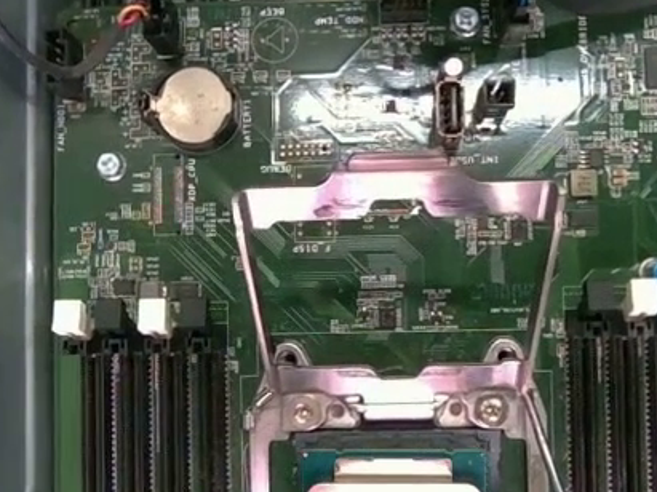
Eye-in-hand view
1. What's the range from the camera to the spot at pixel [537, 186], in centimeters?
16.1 centimeters
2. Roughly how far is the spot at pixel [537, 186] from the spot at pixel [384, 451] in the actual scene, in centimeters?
7.7 centimeters
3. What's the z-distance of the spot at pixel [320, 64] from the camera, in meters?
0.171 meters
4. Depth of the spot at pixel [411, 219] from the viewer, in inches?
6.5 inches
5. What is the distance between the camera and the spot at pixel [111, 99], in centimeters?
17.5 centimeters
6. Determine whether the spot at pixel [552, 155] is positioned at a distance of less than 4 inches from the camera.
no
